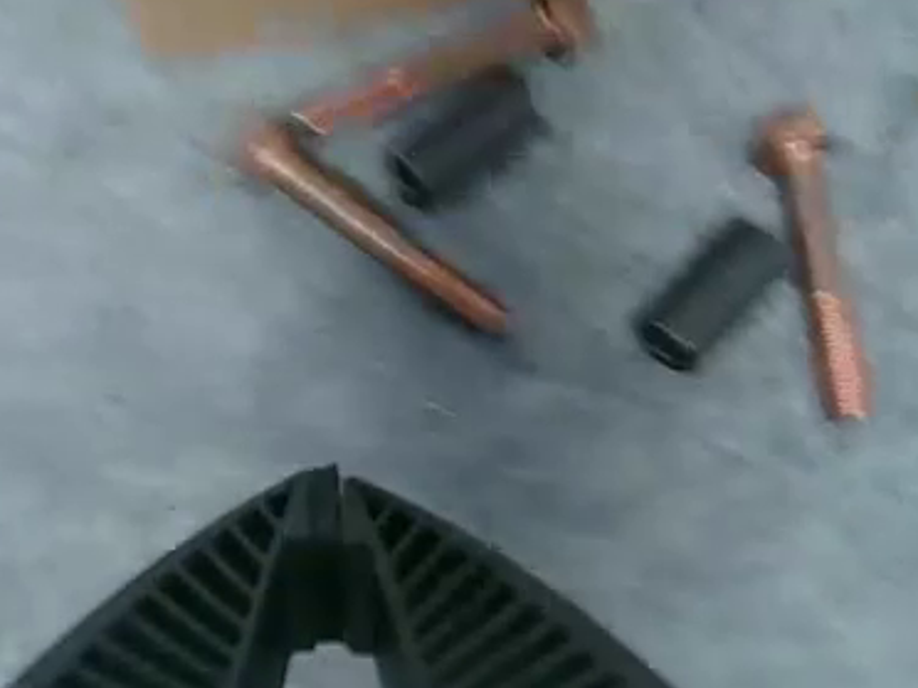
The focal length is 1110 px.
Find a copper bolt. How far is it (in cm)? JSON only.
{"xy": [793, 139], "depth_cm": 26.1}
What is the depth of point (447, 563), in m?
0.113
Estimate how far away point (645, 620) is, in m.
0.243
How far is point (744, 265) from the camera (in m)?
0.251
